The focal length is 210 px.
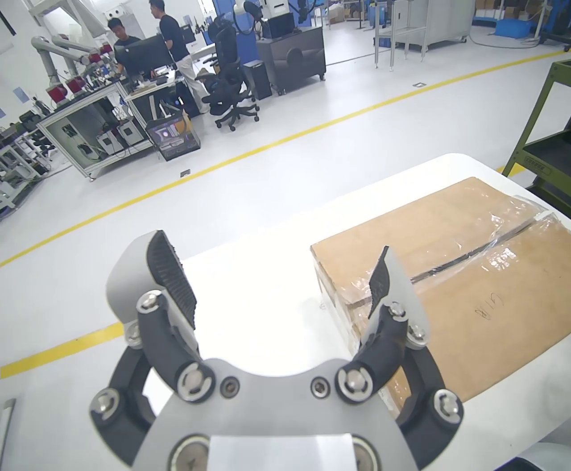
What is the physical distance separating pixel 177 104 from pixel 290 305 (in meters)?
3.871

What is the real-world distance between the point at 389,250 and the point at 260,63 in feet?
12.583

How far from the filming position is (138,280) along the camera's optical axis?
8.1 centimetres

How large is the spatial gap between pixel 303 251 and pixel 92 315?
157.5 centimetres

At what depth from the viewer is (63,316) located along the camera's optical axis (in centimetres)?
137.0

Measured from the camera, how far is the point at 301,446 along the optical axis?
4.8cm

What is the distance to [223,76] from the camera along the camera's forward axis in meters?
2.423

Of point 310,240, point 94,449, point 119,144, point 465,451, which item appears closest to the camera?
point 465,451

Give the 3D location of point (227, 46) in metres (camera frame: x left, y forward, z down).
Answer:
(0.545, 2.215, -2.099)

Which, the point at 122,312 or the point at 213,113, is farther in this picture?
the point at 213,113

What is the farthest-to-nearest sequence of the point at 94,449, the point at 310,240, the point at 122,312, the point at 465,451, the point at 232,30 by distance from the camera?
the point at 232,30, the point at 94,449, the point at 310,240, the point at 465,451, the point at 122,312

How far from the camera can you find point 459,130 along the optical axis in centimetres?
165.4

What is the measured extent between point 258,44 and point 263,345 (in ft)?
12.967

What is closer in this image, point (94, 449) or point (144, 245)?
point (144, 245)

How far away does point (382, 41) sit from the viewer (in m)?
3.432

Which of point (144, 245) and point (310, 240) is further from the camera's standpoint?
point (310, 240)

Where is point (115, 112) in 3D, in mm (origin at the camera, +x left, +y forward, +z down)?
(2329, 2910, -1812)

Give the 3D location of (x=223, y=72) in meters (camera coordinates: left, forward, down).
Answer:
(0.628, 2.396, -1.926)

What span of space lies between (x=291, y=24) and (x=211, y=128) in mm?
1774

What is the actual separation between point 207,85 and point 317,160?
2124 mm

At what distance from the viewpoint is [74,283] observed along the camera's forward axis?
155.8 cm

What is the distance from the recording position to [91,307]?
4.498 ft

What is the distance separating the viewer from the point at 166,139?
2.499m
